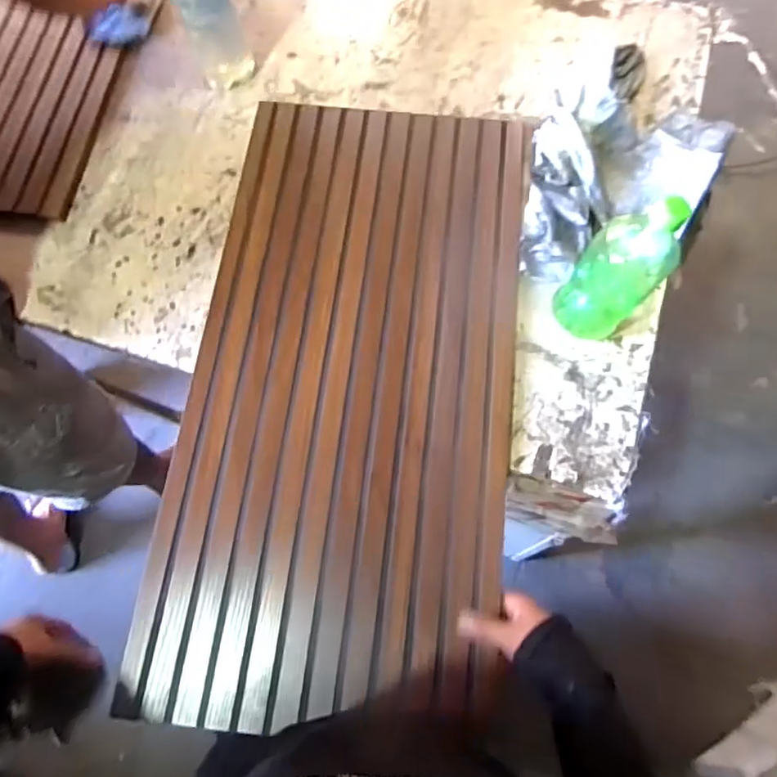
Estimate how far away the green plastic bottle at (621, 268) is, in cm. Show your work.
Endpoints: (686, 200), (562, 327)
Actual size ~ 18.9 cm
Size in the image = sqrt((686 - 562)**2 + (327 - 200)**2) = 177 px
Focal length ~ 570 px
Distance from the camera = focal length * actual size / size in the image = 570 * 18.9 / 177 = 60.9 cm
